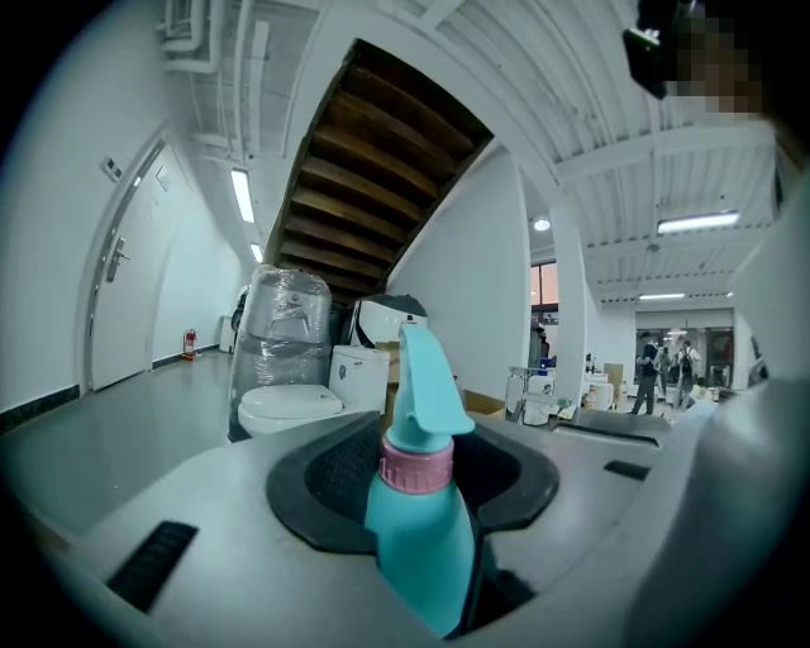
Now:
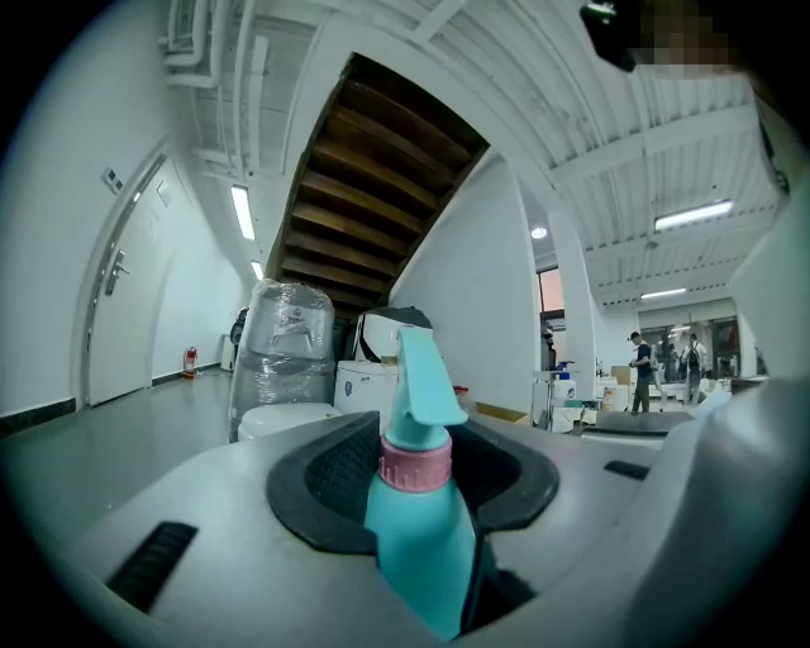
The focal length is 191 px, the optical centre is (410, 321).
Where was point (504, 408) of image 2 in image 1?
[490, 397]
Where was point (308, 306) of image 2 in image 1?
[306, 292]
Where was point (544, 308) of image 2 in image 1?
[542, 300]
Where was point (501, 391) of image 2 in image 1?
[489, 381]
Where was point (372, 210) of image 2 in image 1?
[372, 197]
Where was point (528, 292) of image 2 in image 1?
[521, 285]
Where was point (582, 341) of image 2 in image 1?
[574, 336]
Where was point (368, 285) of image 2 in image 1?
[366, 270]
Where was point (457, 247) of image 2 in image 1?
[455, 237]
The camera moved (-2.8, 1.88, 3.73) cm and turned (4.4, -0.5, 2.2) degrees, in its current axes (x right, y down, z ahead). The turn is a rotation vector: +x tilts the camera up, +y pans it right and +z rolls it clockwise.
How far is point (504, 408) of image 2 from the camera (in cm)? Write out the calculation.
In image 1: (490, 397)
Lens distortion: too large to triangulate
Estimated depth ~ 100.0 cm
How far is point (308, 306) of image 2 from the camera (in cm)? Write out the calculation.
In image 1: (306, 292)
Lens distortion: small
With the camera's turn undone = (306, 292) rotated by (-4.4, 0.5, -2.2) degrees = (308, 311)
Disparity in y = 311 - 306 = 5 px, too small to triangulate
Estimated depth ~ 103.8 cm
